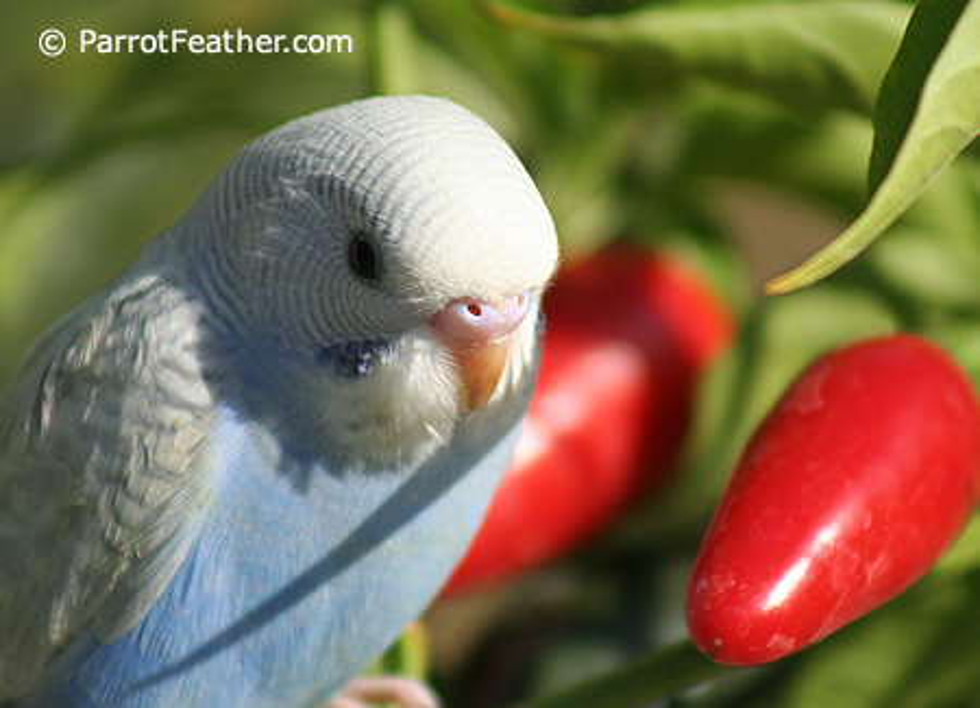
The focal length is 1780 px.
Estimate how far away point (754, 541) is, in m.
0.108
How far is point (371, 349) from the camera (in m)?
0.108
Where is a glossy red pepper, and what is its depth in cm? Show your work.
Position in the image: (599, 408)
Edges: (504, 578), (678, 260)
Span in the image = √((678 - 504)² + (578 - 260)²) = 362 px
True span ≈ 3.4 cm
Depth = focal length · true span / span in the image = 1780 · 3.4 / 362 = 16.7 cm
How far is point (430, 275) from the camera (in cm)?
10.0
